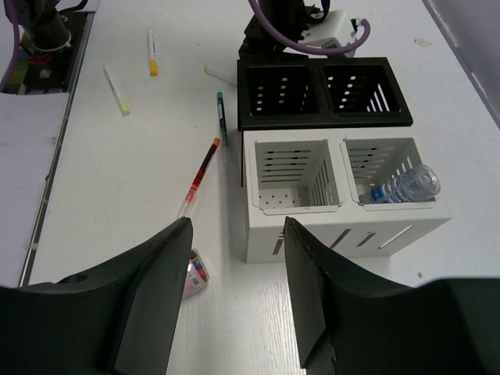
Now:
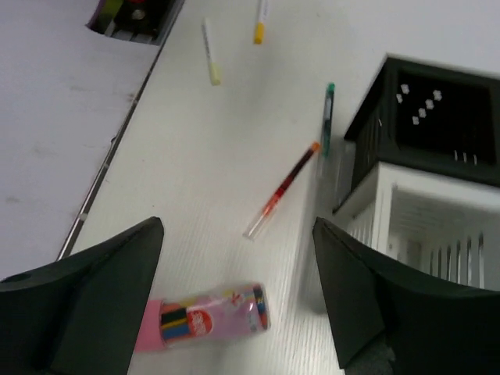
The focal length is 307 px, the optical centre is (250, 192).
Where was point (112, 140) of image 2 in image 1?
[46, 178]
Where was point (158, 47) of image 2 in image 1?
[69, 94]
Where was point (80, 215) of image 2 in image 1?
[31, 245]
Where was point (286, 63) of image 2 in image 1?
[180, 85]
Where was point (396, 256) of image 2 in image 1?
[292, 202]
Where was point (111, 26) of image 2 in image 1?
[22, 88]
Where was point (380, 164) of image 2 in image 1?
[244, 132]
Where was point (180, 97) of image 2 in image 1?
[98, 130]
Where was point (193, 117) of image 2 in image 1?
[113, 144]
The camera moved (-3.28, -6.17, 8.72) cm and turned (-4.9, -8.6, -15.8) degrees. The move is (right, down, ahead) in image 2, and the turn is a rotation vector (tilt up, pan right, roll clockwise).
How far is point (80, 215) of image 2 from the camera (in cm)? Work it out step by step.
In image 1: (31, 245)
Lens distortion: small
With the camera's turn undone = (31, 245) rotated by (4.9, 8.6, 15.8) degrees = (92, 165)
Disparity in y = 165 - 215 = -50 px
Pixels from centre = 165 - 192 = -27 px
Depth = (focal length × move down - pixels from centre × move ahead) / disparity = (307 × (-6.17) - (-27) × 8.72) / (-50) = (-1894.19 - (-235.44)) / (-50) = -1658.75 / (-50) = 33.2 cm
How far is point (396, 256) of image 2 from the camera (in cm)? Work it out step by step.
In image 1: (292, 202)
Lens distortion: small
With the camera's turn undone = (292, 202) rotated by (4.9, 8.6, 15.8) degrees = (339, 194)
Disparity in y = 194 - 256 = -62 px
Pixels from centre = 194 - 192 = 2 px
Depth = (focal length × move down - pixels from centre × move ahead) / disparity = (307 × (-6.17) - 2 × 8.72) / (-62) = (-1894.19 - 17.44) / (-62) = -1911.63 / (-62) = 30.8 cm
